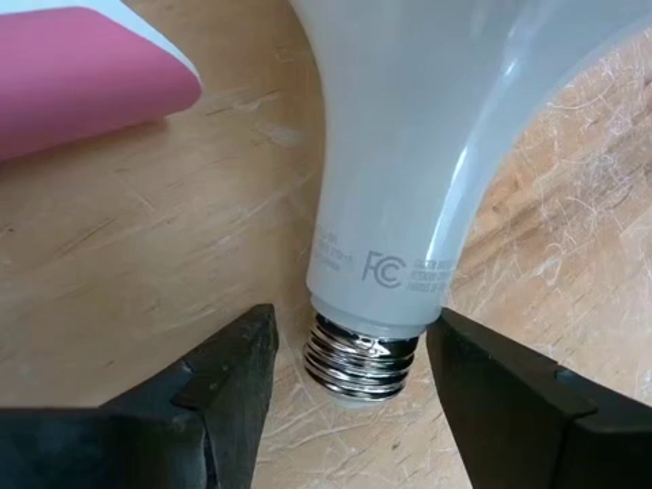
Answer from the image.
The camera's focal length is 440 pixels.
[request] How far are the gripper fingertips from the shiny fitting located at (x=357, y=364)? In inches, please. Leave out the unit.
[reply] 0.5
